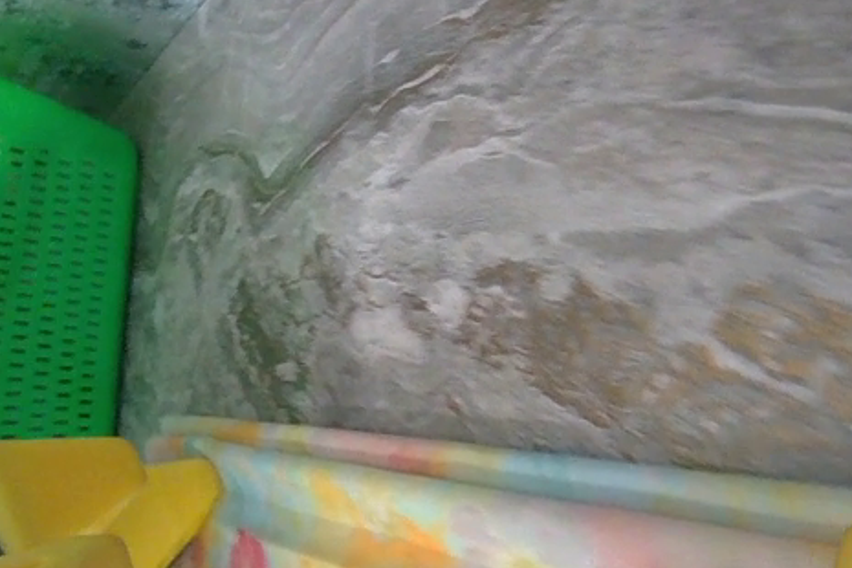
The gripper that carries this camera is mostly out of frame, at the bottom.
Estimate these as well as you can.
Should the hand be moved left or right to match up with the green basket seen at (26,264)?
Going by the photo, left.
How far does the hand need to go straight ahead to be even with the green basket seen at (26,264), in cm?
Still 27.7cm.
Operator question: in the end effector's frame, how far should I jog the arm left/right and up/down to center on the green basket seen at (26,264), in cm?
Move the gripper 23.9cm left and 7.4cm down.
